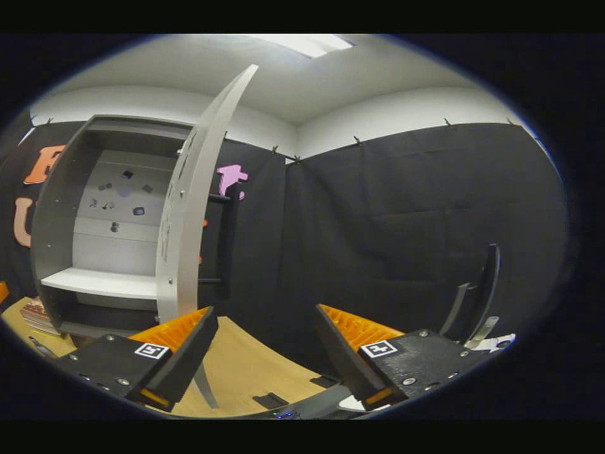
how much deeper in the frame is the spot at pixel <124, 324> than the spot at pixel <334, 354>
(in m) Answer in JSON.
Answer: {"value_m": 0.34}
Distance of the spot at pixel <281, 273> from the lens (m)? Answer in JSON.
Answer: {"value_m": 1.29}
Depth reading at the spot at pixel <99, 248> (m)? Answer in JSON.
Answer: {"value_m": 0.47}
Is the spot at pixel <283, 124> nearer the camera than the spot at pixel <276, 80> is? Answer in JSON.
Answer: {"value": false}
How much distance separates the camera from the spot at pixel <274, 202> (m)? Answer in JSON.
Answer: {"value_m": 1.38}
